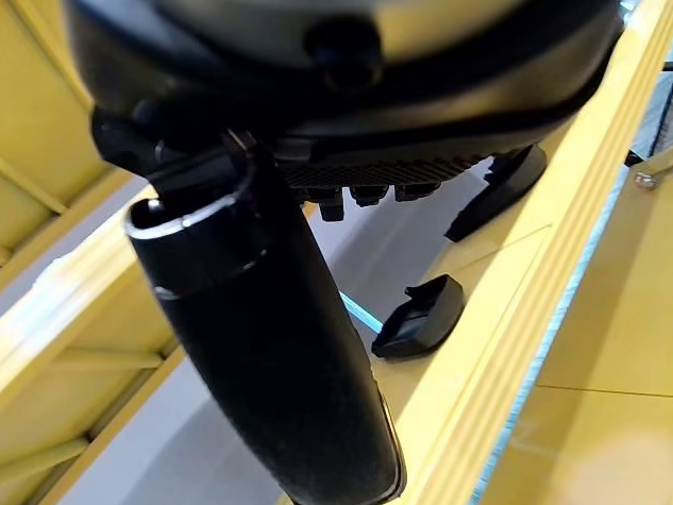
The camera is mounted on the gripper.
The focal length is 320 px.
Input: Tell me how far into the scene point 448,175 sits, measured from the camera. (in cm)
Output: 7 centimetres
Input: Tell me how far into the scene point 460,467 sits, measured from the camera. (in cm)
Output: 29 centimetres
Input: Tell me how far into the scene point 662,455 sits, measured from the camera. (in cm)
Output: 41 centimetres
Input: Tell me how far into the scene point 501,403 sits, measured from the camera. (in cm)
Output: 31 centimetres
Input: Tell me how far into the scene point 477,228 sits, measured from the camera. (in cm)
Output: 63 centimetres
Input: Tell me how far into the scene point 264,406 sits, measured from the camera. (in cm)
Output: 6 centimetres
